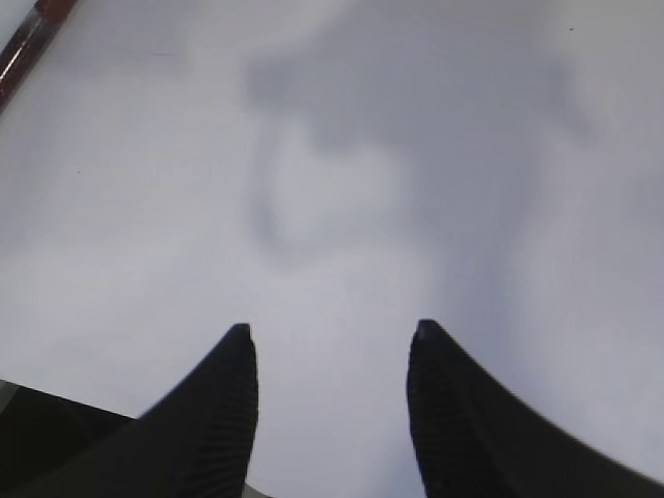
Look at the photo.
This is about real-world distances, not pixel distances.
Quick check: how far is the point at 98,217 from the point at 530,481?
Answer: 28.0 cm
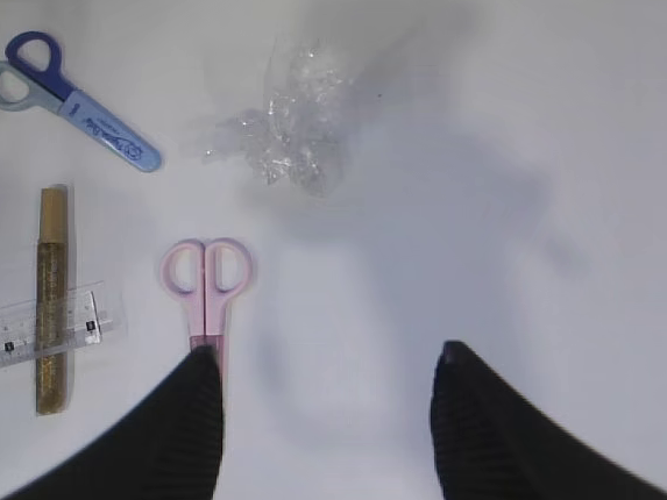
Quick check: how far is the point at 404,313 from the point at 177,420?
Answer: 24.1 cm
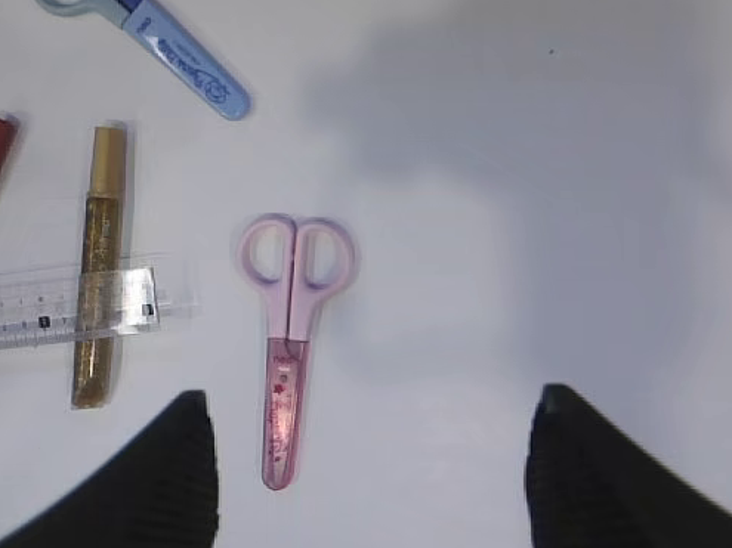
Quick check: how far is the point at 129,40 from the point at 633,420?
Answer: 28.3 cm
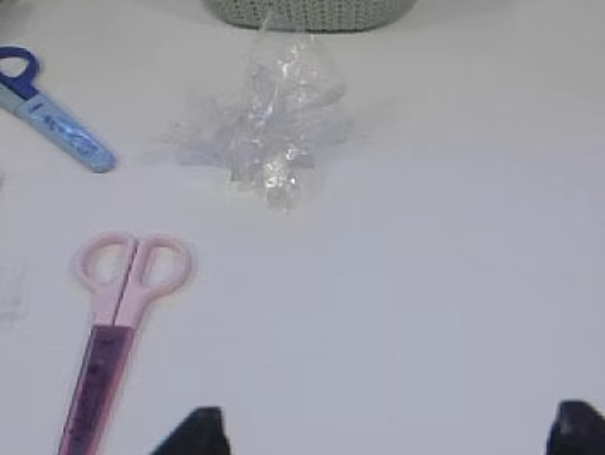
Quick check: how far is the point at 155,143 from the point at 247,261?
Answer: 9.9 cm
